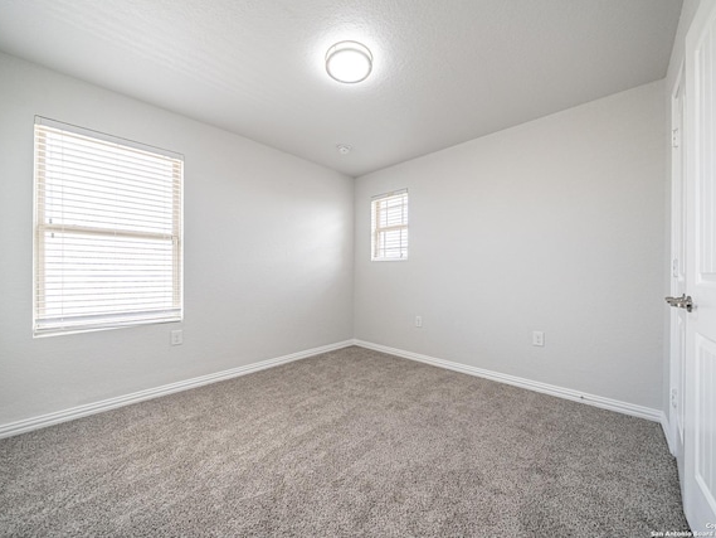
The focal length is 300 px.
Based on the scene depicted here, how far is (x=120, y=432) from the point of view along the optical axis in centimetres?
195

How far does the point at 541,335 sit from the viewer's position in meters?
2.67

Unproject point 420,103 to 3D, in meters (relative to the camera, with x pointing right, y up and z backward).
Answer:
(0.51, 1.34, -2.47)

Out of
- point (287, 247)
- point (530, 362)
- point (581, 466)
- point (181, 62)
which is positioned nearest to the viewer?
point (581, 466)

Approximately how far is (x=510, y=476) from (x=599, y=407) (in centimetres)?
133

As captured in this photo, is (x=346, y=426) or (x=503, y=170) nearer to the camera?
(x=346, y=426)

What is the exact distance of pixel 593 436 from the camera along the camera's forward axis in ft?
6.27

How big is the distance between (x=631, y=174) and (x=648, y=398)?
161cm

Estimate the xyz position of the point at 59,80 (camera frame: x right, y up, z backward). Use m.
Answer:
(-2.07, 1.31, -2.09)

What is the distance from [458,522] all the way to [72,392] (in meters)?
2.59

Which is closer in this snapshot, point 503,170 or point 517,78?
point 517,78

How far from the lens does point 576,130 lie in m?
2.49

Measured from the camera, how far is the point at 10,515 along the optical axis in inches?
50.1

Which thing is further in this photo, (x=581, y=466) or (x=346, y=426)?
(x=346, y=426)

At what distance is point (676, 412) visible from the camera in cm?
168

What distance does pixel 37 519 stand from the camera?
1.26 metres

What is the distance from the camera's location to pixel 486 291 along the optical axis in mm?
3020

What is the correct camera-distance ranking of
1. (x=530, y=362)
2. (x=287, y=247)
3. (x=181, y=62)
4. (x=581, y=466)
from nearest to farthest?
(x=581, y=466)
(x=181, y=62)
(x=530, y=362)
(x=287, y=247)

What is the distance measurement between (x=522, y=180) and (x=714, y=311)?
2040 millimetres

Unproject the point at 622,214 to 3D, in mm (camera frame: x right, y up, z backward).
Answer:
(1972, 403, -2278)

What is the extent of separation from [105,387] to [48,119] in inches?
75.9

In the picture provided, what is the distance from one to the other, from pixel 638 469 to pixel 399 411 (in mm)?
1336

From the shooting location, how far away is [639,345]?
2.21m
